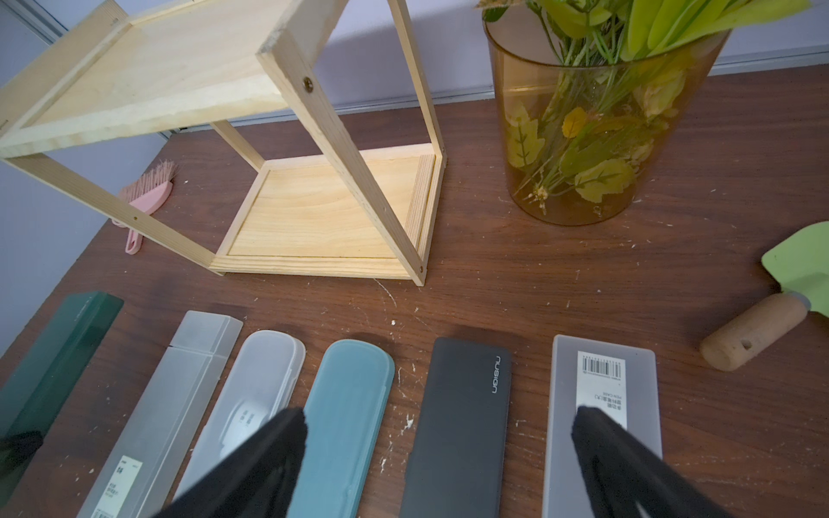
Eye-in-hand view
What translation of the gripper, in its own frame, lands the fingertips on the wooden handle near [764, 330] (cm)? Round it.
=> right: 24, down: 5, forward: 10
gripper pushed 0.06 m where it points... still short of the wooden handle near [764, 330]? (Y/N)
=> Y.
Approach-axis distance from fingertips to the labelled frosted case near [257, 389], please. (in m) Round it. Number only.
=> 0.15
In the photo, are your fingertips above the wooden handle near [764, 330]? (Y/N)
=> N.
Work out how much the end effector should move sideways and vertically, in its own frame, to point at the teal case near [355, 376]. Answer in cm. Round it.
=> left: 7, down: 13
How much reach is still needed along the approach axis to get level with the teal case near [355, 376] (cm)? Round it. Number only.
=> 14
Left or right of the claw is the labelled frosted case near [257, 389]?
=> left
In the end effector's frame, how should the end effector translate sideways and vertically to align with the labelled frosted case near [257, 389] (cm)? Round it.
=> left: 18, down: 17
